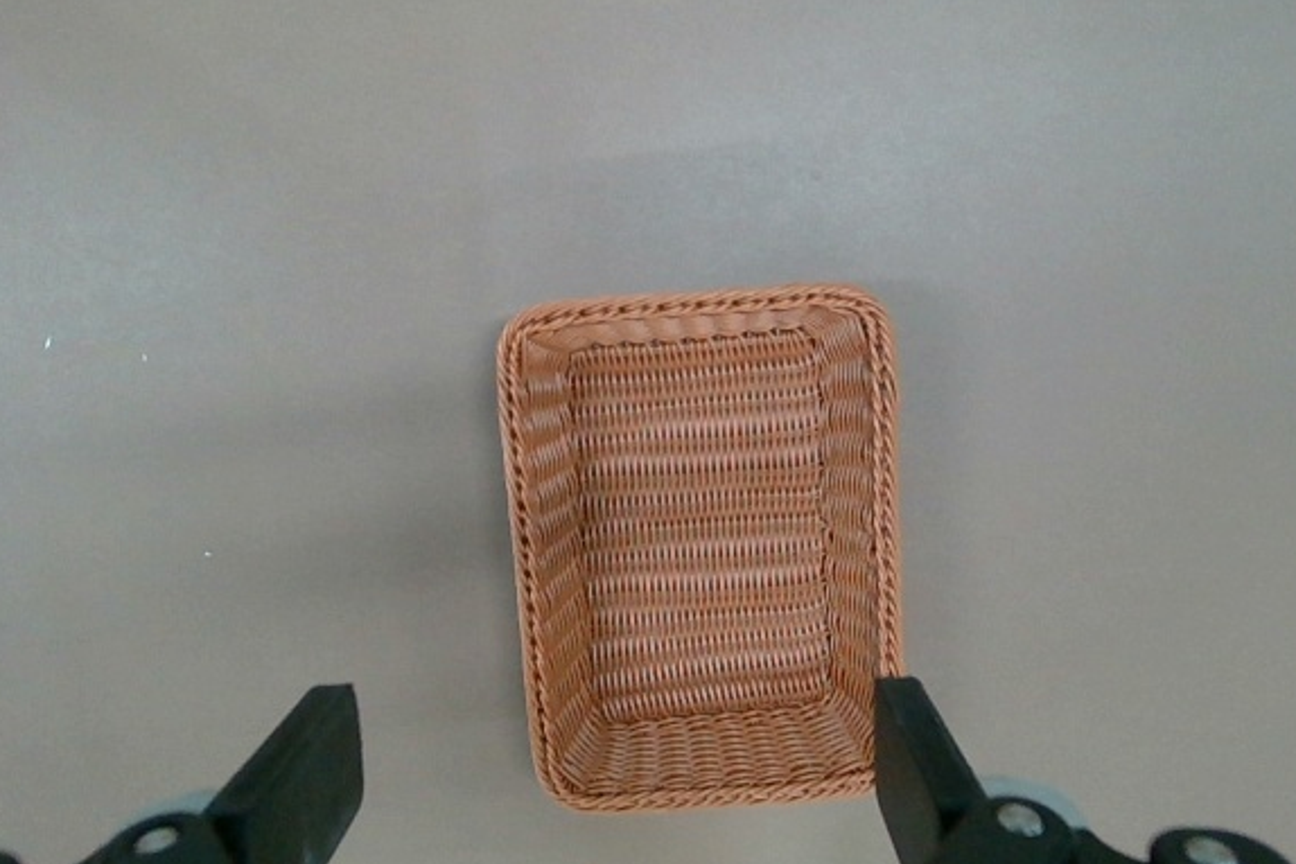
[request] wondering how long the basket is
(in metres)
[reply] 0.336 m
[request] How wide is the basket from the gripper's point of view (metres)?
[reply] 0.240 m
